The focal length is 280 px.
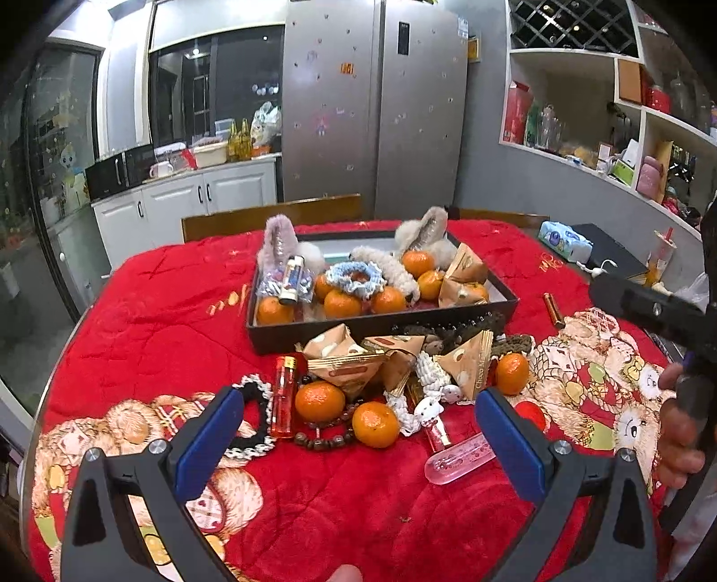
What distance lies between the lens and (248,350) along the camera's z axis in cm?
27.1

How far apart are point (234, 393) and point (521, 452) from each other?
0.350 feet

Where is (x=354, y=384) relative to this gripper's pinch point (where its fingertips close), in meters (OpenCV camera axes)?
(-0.004, 0.025, 0.079)

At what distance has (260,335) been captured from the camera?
251 mm

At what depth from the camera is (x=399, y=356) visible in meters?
0.20

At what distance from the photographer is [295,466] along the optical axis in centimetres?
17.9

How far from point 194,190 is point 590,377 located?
1.82 metres

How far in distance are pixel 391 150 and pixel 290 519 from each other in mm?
1344

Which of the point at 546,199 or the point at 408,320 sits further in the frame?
the point at 546,199

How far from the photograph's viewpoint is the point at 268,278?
0.30 meters

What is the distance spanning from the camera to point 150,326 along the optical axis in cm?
28.2

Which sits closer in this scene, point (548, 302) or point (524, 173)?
point (548, 302)

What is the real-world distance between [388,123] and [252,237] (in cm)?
96.2

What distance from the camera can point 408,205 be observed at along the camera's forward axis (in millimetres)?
1328

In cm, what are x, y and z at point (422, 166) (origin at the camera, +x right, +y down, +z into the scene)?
(31.3, -70.7, 121.5)

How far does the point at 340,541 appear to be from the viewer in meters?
0.13

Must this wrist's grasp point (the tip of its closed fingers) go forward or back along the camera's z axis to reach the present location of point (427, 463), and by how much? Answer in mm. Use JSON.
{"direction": "forward", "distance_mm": 46}

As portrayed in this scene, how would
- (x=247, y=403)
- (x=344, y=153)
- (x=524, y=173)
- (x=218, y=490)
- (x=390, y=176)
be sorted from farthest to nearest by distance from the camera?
(x=390, y=176)
(x=344, y=153)
(x=524, y=173)
(x=247, y=403)
(x=218, y=490)

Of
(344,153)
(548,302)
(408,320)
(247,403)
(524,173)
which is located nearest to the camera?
(247,403)

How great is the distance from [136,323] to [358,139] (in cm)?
114.9

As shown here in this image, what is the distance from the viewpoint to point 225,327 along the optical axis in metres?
0.29

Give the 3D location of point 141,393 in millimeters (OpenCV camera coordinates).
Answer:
(-224, 88, 206)

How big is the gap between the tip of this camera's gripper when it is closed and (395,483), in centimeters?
10.7

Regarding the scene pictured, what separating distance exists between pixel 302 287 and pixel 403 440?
0.19m

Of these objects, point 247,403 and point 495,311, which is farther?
point 495,311

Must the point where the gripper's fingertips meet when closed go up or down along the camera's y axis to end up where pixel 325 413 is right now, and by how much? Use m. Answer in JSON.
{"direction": "down", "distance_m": 0.047}

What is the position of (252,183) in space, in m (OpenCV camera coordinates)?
(-0.632, -0.735, 1.411)
